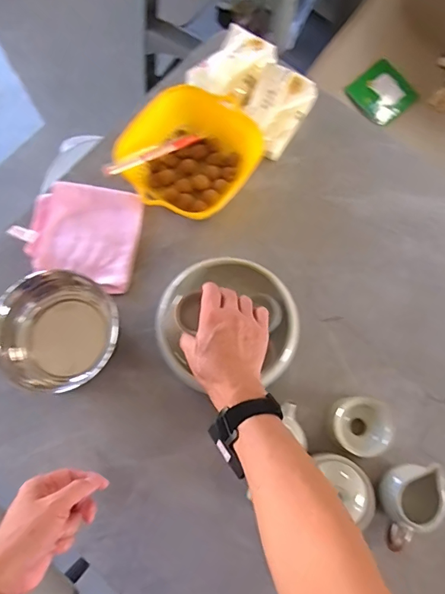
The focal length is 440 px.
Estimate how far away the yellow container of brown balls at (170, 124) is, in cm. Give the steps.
Edge pixels: (239, 107), (143, 202)
True span: about 21.0 cm
Span in the image = sqrt((239 - 143)^2 + (202 - 107)^2) = 135 px
Distance from the camera = focal length * true span / span in the image = 440 * 21.0 / 135 = 68.4 cm
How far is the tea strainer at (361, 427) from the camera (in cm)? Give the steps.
Edge pixels: (329, 427), (393, 427)
True span: about 8.8 cm
Span in the image = 393 - 329 = 64 px
Distance from the camera = focal length * true span / span in the image = 440 * 8.8 / 64 = 60.5 cm
